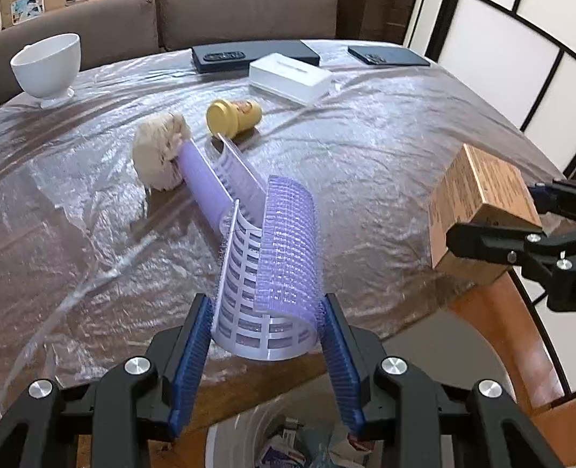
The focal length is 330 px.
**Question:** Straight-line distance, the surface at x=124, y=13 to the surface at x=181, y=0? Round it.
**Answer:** About 0.28m.

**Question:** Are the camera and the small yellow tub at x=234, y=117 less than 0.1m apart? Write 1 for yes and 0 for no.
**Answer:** 0

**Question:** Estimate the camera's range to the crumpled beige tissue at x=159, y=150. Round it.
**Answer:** About 0.19m.

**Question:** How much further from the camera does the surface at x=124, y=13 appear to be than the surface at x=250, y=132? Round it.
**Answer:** About 0.86m.

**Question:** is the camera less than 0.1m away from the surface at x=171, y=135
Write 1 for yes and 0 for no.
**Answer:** 0

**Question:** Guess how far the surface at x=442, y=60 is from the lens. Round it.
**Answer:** About 1.11m.

